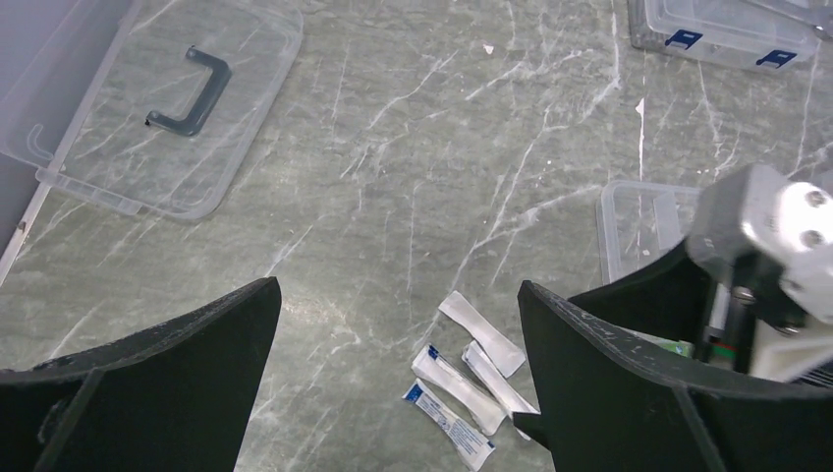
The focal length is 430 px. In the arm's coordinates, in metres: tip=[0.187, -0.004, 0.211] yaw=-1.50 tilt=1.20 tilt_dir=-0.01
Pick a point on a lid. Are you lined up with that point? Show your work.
Lid: pixel (192, 84)
Spot straight below the gripper: (356, 334)
Error right in the image ≈ -0.155 m
Error up in the image ≈ 0.211 m
Image right, in the arm's axes = (cos(yaw), sin(yaw)) = (cos(-1.50), sin(-1.50)) = (0.071, -0.997)
Image up, in the arm's axes = (-sin(yaw), cos(yaw)) = (0.997, 0.071)
Move = error right × image right + error up × image up = -0.155 × (0.071, -0.997) + 0.211 × (0.997, 0.071) = (0.199, 0.170) m
New position = tip + move = (0.187, -0.004) + (0.199, 0.170) = (0.386, 0.166) m
Distance to move = √(0.199² + 0.170²) = 0.262 m
Lined up (within 0.02 m)? 0.262 ≥ 0.02, so no
